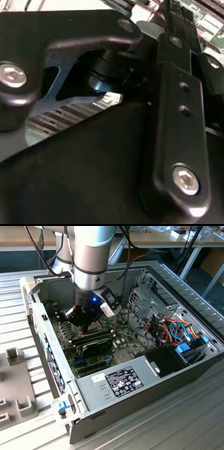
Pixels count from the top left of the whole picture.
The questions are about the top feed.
sensor-to-point (189, 129) distance: 8cm.
point (13, 104) vs point (187, 82) farther: Point (187, 82).
depth order point (64, 20) vs point (83, 197) - farther: Point (64, 20).
true distance point (189, 129) to point (163, 180): 2cm.
point (94, 23) distance from lens: 11cm.
point (163, 180) distance from viewpoint: 7cm.
